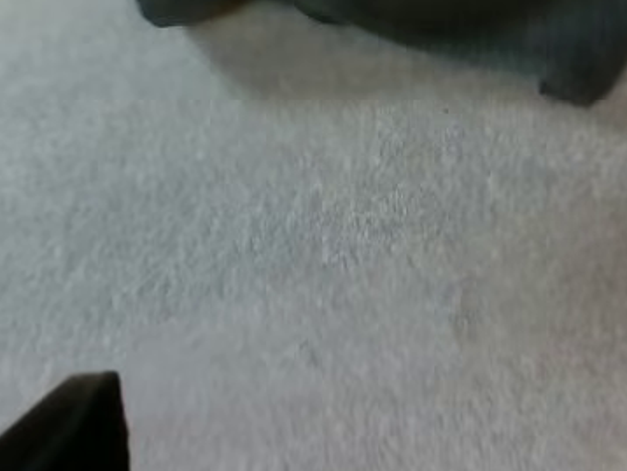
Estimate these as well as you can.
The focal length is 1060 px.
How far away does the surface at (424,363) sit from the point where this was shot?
424 mm

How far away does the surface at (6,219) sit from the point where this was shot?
511 mm

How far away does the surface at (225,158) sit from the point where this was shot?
489 mm

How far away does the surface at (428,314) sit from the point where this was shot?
432 mm

